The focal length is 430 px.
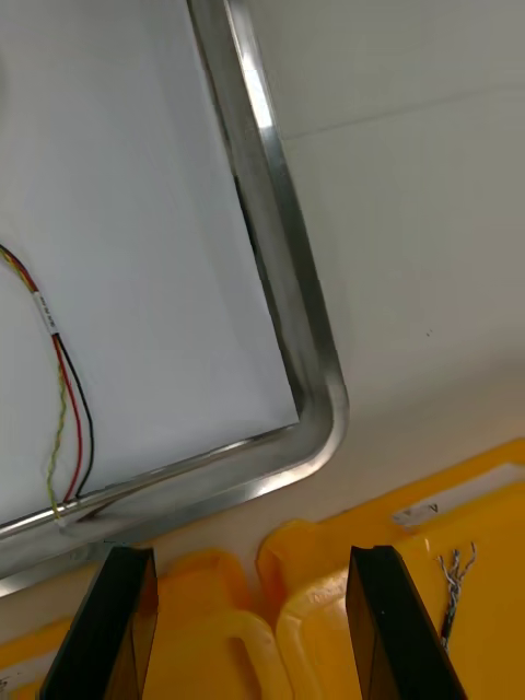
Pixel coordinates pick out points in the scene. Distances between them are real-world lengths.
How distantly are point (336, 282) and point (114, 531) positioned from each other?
0.192m

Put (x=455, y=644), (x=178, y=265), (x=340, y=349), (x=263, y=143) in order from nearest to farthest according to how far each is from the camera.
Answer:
1. (x=263, y=143)
2. (x=178, y=265)
3. (x=340, y=349)
4. (x=455, y=644)

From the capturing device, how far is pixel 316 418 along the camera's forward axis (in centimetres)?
26.1

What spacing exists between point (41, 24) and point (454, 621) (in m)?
0.467

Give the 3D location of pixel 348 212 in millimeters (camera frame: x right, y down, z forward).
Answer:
(58, -83, 261)

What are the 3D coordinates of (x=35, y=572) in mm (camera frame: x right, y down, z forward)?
(-115, 118, 225)

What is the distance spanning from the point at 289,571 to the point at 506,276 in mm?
240

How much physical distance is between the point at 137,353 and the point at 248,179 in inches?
4.56

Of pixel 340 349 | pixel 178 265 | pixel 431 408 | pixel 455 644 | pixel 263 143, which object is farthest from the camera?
pixel 455 644

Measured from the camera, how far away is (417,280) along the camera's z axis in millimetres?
278

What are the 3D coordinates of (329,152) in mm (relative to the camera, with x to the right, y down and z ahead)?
(45, -116, 252)

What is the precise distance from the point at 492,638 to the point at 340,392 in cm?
26.8

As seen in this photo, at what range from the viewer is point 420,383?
11.45 inches

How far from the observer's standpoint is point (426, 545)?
0.254 meters

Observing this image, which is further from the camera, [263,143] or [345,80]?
[345,80]

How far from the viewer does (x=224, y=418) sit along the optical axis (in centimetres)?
26.3

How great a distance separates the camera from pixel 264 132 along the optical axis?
0.213m

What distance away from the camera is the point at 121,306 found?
0.239 meters

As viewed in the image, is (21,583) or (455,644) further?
(455,644)

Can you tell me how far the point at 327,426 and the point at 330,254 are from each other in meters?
0.103

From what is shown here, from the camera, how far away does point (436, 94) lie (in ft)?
0.859

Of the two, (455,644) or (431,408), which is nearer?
(431,408)

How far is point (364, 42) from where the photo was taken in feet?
0.811
